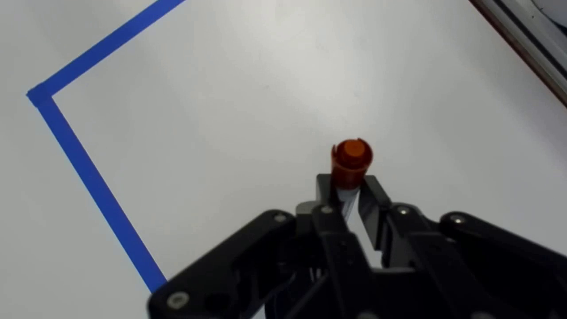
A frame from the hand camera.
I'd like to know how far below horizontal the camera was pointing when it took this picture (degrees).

82

